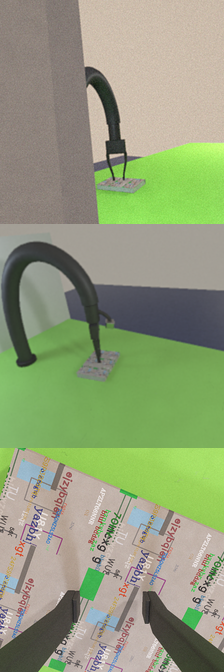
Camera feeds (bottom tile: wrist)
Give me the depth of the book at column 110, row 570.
The range from the camera to the book at column 110, row 570 is 0.154 metres.
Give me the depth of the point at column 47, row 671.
The range from the camera to the point at column 47, row 671 is 0.191 metres.
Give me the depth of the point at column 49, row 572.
The range from the camera to the point at column 49, row 572 is 0.154 metres.
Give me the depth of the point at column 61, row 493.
The range from the camera to the point at column 61, row 493 is 0.144 metres.
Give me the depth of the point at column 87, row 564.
The range from the camera to the point at column 87, row 564 is 0.153 metres.
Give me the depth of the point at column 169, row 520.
The range from the camera to the point at column 169, row 520 is 0.147 metres.
